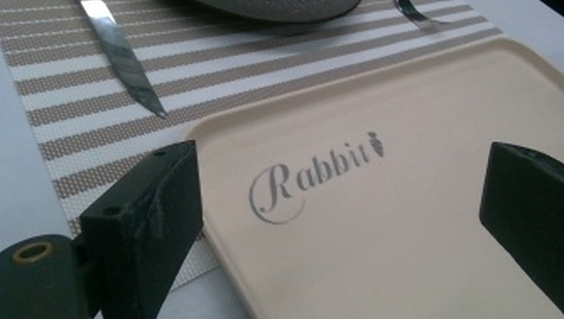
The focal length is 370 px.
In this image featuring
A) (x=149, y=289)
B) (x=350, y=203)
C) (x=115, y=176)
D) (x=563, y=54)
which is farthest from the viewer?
(x=563, y=54)

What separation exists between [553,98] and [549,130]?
5.6 cm

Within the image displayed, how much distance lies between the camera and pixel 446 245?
7.80 inches

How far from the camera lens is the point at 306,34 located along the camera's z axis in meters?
0.296

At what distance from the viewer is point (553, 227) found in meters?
0.076

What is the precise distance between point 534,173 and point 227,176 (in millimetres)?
141

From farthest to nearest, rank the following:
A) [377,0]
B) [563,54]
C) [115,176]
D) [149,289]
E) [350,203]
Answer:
[563,54], [377,0], [350,203], [115,176], [149,289]

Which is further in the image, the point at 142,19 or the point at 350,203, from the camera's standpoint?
the point at 142,19

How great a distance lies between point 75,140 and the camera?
7.34 inches

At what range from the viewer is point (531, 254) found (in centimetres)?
8.1

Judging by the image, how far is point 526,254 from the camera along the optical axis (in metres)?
0.083

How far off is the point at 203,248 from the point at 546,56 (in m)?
0.425

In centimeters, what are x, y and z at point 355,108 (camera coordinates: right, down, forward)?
(5.1, -3.5, 24.9)

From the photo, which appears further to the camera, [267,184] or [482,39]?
[482,39]

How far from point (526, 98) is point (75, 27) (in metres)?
0.360

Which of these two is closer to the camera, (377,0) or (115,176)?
(115,176)

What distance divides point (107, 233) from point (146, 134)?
0.141m

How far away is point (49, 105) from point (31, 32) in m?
0.061

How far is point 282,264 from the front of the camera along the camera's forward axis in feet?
0.556

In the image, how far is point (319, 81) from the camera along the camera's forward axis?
26.3 cm

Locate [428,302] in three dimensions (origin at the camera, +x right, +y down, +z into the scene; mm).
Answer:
(71, 70, 175)

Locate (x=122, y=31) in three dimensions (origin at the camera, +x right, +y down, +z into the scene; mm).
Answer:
(-104, -84, 244)

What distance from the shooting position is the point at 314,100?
239 mm
